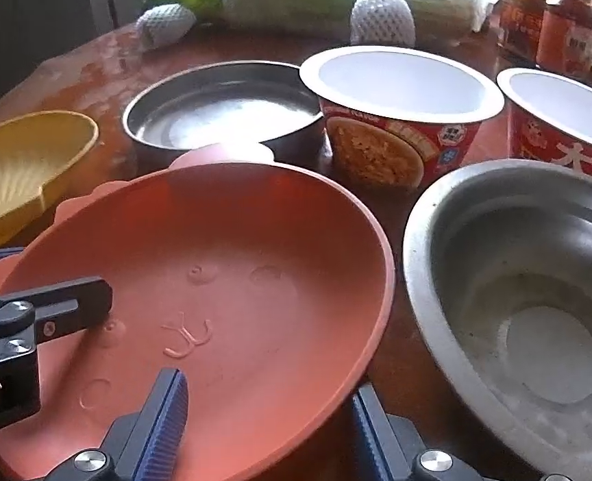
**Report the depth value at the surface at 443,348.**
I'd say 10.2 centimetres.

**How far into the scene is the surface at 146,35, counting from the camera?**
Somewhere near 42.0 centimetres.

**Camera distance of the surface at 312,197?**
Close to 16.5 centimetres.

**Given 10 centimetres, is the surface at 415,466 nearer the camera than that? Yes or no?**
Yes.

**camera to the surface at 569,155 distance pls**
Approximately 18.6 centimetres.

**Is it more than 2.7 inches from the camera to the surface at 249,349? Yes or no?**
Yes.

